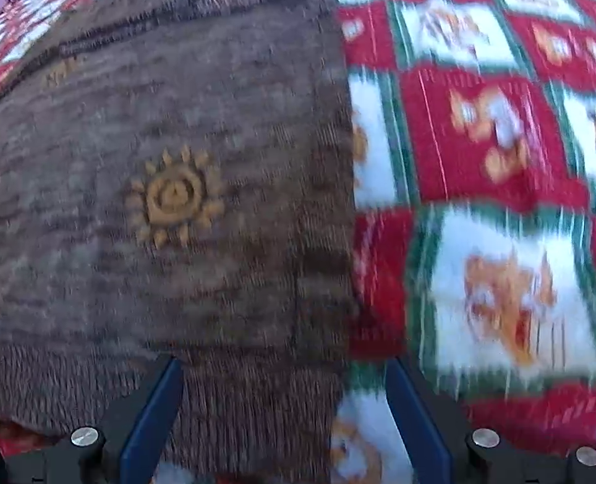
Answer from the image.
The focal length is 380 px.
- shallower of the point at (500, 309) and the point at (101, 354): point at (500, 309)
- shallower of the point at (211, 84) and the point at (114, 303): point at (114, 303)
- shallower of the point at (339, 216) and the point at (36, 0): point at (339, 216)
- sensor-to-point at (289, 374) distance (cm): 14.1
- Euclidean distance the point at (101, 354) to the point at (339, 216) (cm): 12.8
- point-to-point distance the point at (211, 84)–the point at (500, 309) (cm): 19.9
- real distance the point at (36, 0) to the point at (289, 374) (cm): 97.7
